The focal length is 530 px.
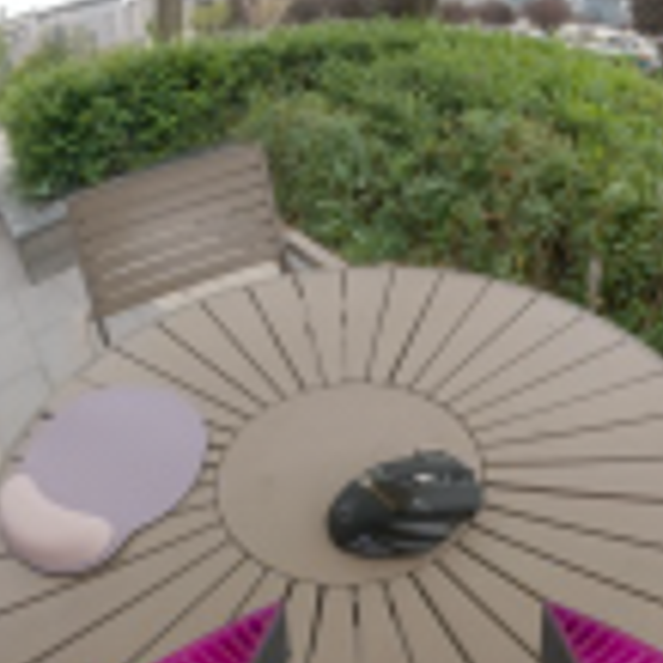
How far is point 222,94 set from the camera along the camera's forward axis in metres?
3.48

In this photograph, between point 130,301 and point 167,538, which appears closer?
point 167,538

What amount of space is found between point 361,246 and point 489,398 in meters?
2.12

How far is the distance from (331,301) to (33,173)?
308.6 centimetres

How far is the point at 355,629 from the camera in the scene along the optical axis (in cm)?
34.5

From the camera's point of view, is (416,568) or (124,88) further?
(124,88)

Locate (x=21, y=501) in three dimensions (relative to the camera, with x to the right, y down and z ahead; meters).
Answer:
(-0.311, 0.148, 0.434)

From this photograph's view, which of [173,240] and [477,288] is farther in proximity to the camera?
[173,240]

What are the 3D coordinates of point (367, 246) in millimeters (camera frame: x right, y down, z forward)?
(168, -419, 2580)

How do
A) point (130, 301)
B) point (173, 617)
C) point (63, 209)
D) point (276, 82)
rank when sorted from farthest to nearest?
point (276, 82) > point (63, 209) > point (130, 301) > point (173, 617)

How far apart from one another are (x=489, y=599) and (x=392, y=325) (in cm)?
38.7

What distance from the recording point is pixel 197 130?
3505mm

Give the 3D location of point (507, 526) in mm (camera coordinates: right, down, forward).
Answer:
(144, 160, 402)

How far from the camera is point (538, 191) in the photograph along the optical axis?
1958 millimetres

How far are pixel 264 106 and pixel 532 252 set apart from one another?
1.82 m

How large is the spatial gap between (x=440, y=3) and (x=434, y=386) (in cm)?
598.6

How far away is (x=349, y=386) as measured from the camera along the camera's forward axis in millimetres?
577

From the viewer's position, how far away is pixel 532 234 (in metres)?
1.93

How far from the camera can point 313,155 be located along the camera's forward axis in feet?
8.87

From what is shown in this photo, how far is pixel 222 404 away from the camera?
0.57m

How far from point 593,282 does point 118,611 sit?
1802 millimetres

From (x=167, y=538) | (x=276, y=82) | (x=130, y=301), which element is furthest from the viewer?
(x=276, y=82)

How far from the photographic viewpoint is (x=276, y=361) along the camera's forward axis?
2.060ft
